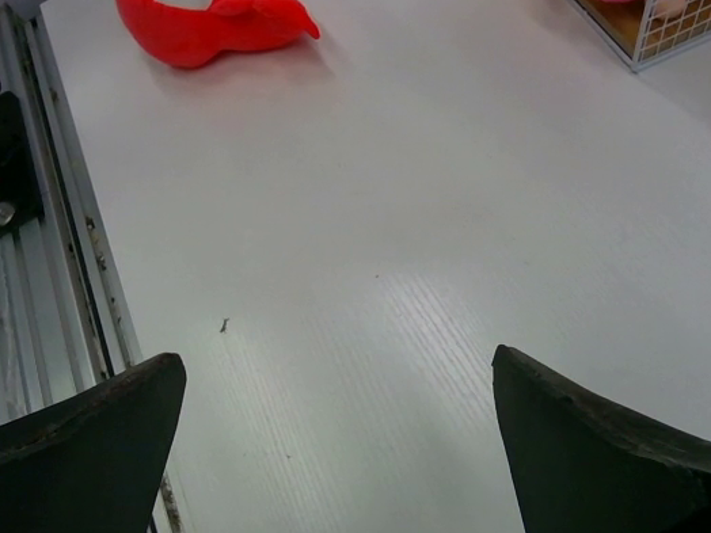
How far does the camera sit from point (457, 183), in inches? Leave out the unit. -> 16.4
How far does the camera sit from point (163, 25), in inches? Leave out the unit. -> 19.5
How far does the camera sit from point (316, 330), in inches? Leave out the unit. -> 15.3
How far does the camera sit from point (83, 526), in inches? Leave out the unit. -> 3.6
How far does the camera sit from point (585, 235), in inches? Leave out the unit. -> 14.6
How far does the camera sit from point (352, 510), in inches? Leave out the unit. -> 12.8
